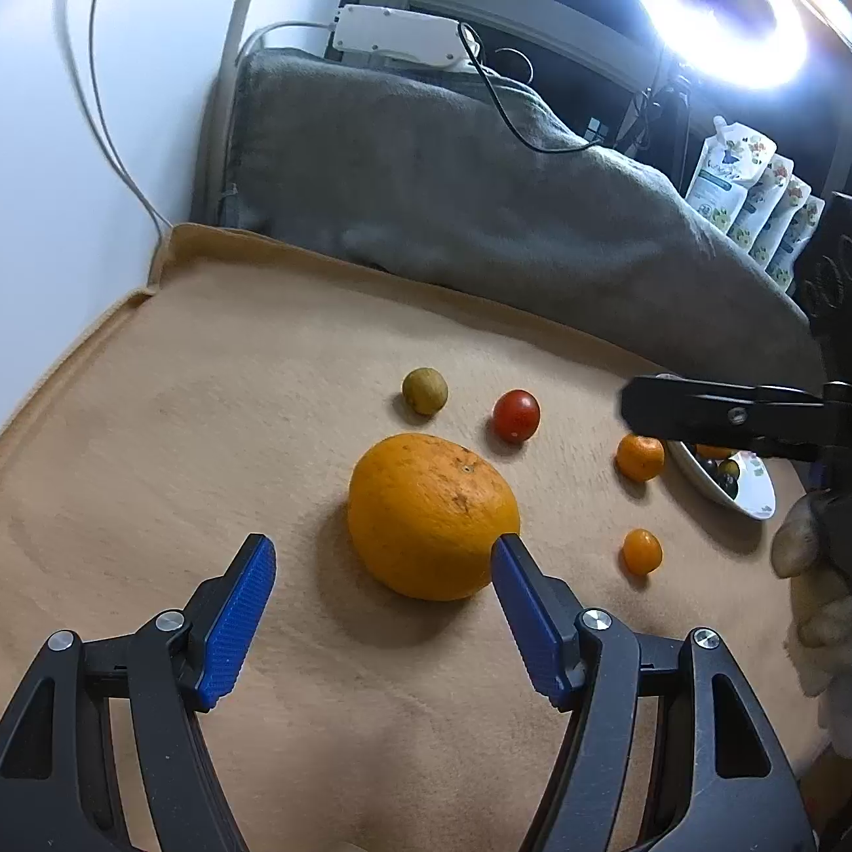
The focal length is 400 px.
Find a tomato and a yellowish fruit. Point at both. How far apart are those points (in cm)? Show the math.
Tomato: pixel (516, 412), depth ≈ 23.1 cm
Yellowish fruit: pixel (429, 510), depth ≈ 13.4 cm
Gap in the image plane ≈ 7.5 cm
Depth gap = 23.1 - 13.4 = 9.7 cm
Distance = sqrt(gap in the image plane^2 + depth gap^2) = sqrt(7.5^2 + 9.7^2) = 12.3 cm
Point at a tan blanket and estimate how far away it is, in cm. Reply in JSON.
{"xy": [218, 412], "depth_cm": 20.1}
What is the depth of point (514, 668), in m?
0.144
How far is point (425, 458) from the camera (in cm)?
14.8
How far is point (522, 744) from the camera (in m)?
0.119
